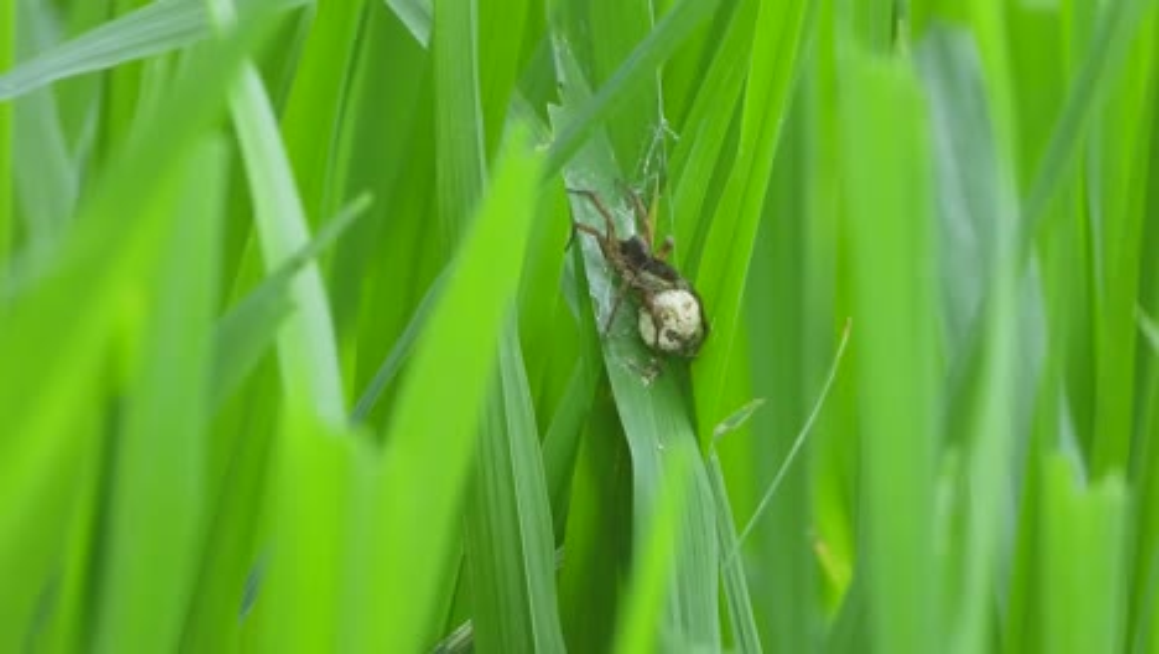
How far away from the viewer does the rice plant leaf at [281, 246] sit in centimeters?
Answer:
21.5cm
